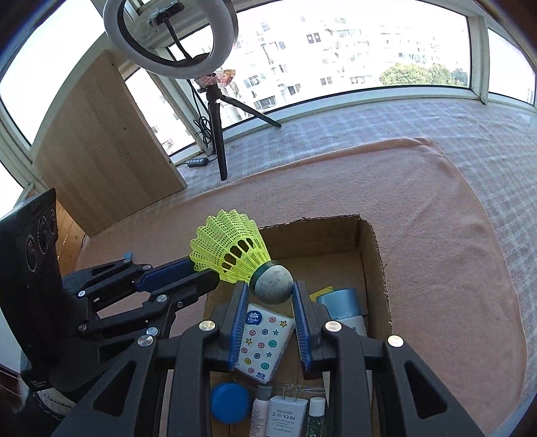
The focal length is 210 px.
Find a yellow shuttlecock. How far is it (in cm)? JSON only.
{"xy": [234, 248], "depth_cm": 14.2}
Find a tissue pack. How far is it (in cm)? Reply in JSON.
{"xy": [263, 340], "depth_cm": 19.0}
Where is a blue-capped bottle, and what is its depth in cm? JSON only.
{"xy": [345, 309], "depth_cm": 17.6}
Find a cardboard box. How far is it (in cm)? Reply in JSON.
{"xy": [377, 255], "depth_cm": 16.6}
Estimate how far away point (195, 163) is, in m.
0.488
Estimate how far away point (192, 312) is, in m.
0.276
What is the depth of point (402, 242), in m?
0.220
